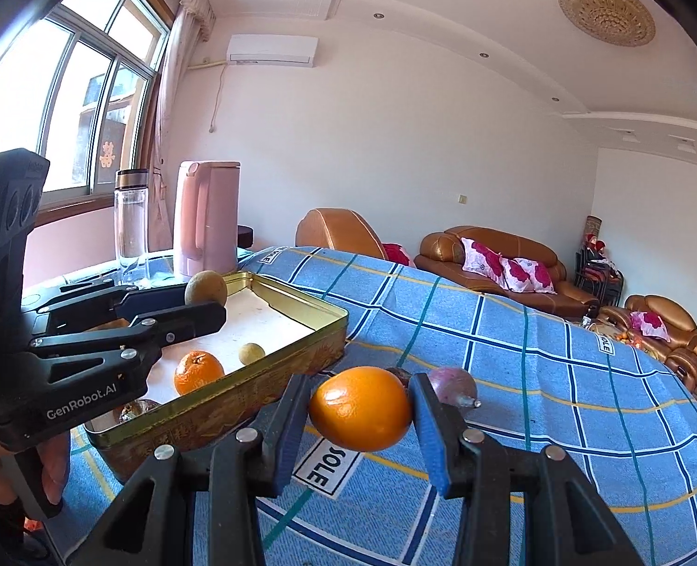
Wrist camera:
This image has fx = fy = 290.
Prompt: Depth reading at the spot at (408, 469)?
[1] 0.6 feet
[2] 1.1 feet
[3] 0.3 feet
[4] 2.1 feet
Response: 1

Prompt: Distance between the spot at (408, 469) and the spot at (201, 193) please
[1] 1.5 feet
[2] 2.8 feet
Response: 1

Prompt: Which is further off, the spot at (468, 254) or the spot at (201, 193)?
[1] the spot at (468, 254)
[2] the spot at (201, 193)
Response: 1

Prompt: Not the pixel distance, the real one: how far is the spot at (339, 116) from the spot at (294, 163)?
[1] 1.3 feet
[2] 0.8 feet
[3] 3.0 feet
[4] 1.9 feet
Response: 4

Prompt: I want to know how far the spot at (553, 419) is from the camera.
[1] 0.7 feet
[2] 1.6 feet
Response: 1

Prompt: How far off is the spot at (294, 163) from whoever took this picture?
[1] 3.6 feet
[2] 7.7 feet
[3] 16.5 feet
[4] 1.7 feet
Response: 2

Prompt: Report the depth value at the spot at (339, 116).
[1] 13.0 feet
[2] 22.7 feet
[3] 7.4 feet
Response: 3

Prompt: So how far is the spot at (468, 254) from the spot at (553, 419)?
[1] 1.9 feet
[2] 3.8 feet
[3] 7.7 feet
Response: 3

